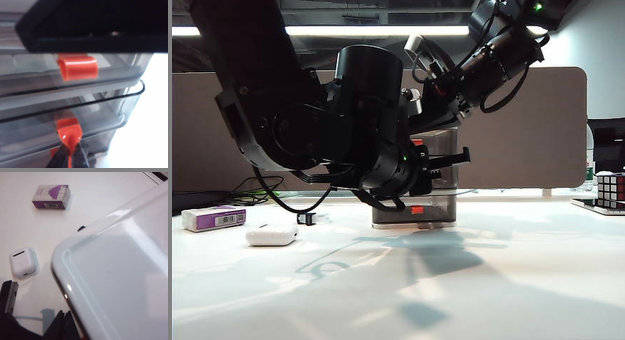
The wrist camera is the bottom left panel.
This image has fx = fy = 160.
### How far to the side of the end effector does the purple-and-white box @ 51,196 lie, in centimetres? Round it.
left 6 centimetres

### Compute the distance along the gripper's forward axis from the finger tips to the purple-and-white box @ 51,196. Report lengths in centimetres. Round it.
31 centimetres

